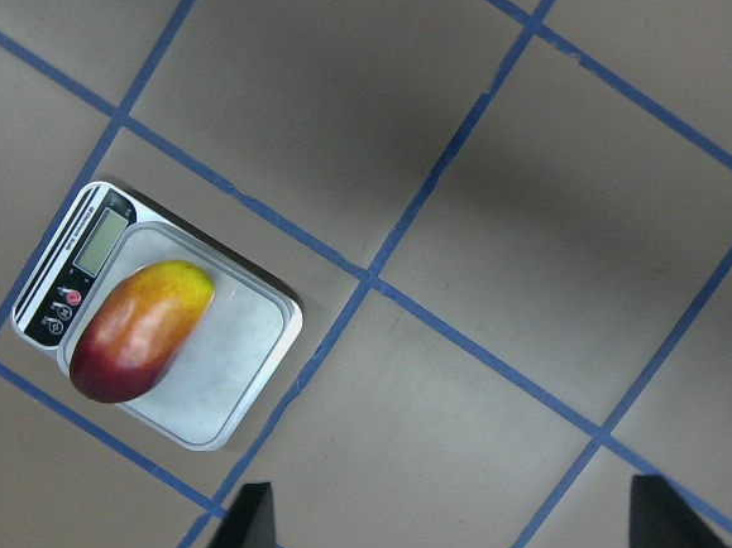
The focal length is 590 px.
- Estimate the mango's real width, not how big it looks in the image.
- 5.8 cm
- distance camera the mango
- 39.6 cm
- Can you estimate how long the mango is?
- 11.4 cm
